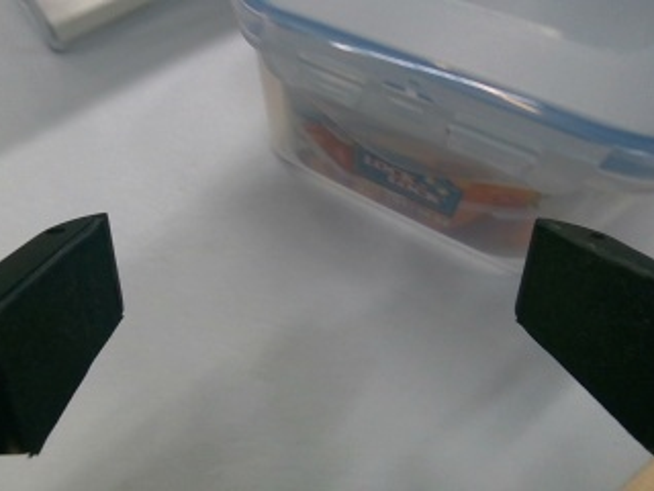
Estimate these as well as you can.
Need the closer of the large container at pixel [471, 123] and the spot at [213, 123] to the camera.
The large container at pixel [471, 123] sits closer.
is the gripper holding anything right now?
no, the gripper is open and there's nothing between its fingers.
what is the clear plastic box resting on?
it's resting on a white surface.
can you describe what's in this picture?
a clear plastic food container with a blue-edged lid sits on a white surface, with a colorful label visible on its side. two dark gripper fingers come in from the left and right edges, and part of a pale object shows in the top left corner. the image is a bit blurry.
